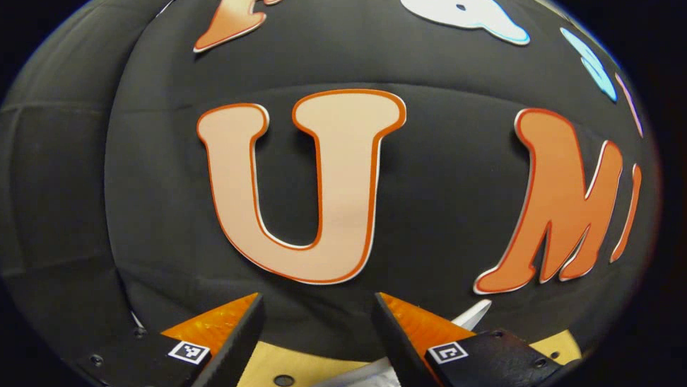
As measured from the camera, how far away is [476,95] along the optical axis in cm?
24.0

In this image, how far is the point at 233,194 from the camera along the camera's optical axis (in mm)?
338

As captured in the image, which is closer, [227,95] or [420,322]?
[420,322]

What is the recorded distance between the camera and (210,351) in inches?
2.47

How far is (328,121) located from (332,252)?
20.1cm

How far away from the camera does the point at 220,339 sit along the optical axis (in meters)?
0.076

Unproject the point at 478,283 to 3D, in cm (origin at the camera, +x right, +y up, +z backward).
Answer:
(21.3, -15.3, -27.8)

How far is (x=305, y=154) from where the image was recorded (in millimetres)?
301

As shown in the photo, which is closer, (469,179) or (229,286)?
(469,179)

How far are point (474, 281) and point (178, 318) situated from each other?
28.59 inches

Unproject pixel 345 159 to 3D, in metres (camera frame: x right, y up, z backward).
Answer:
(0.003, 0.047, -0.274)

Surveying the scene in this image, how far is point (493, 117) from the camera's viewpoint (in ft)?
0.784

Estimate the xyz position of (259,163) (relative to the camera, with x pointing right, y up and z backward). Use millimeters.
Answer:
(-124, 51, -318)

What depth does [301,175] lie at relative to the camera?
0.308m

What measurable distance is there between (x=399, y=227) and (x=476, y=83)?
0.254 meters

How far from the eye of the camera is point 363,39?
0.861 feet

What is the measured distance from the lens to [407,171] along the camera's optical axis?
276 mm

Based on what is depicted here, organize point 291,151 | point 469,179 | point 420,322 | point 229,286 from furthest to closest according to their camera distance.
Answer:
point 229,286, point 291,151, point 469,179, point 420,322

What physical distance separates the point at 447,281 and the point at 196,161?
1.570ft

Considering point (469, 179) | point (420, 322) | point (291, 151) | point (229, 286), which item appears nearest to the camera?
point (420, 322)

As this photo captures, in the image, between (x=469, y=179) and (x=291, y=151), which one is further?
(x=291, y=151)

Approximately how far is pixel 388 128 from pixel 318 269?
0.802ft

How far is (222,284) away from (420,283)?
38.1cm
